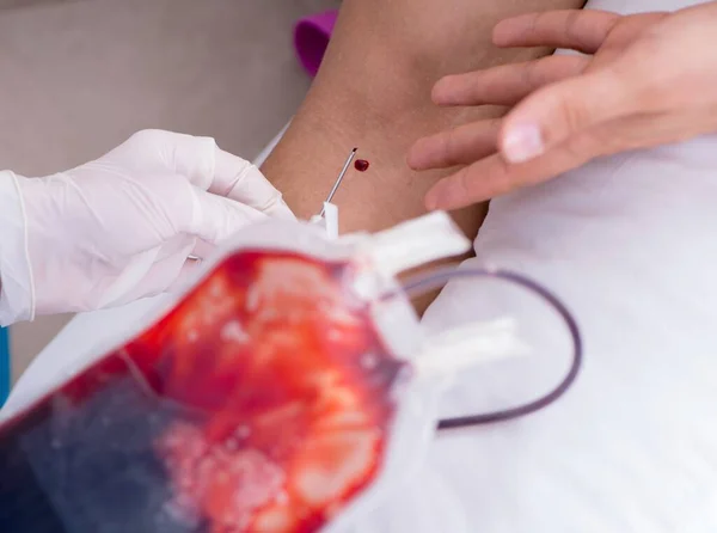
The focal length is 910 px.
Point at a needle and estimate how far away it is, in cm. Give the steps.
Pixel: (339, 178)
Edges: (320, 215), (356, 148)
Size in the image = √((356 - 320)² + (215 - 148)²) = 76 px
Actual size ≈ 2.7 cm
Depth = focal length · actual size / size in the image = 910 · 2.7 / 76 = 32.3 cm
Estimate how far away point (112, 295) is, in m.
0.285
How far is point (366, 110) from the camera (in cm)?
35.0
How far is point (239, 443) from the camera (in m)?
0.210
